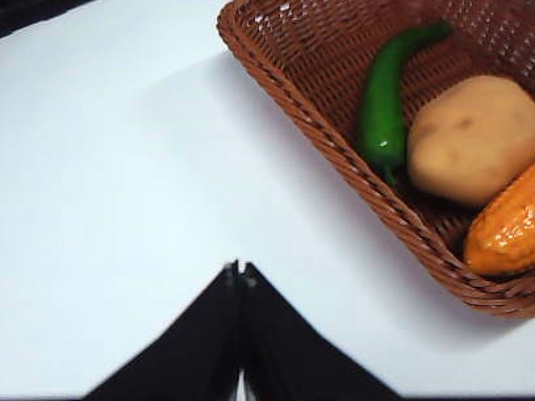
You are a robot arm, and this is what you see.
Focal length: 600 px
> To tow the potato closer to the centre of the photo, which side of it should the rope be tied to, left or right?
Left.
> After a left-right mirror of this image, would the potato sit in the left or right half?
Left.
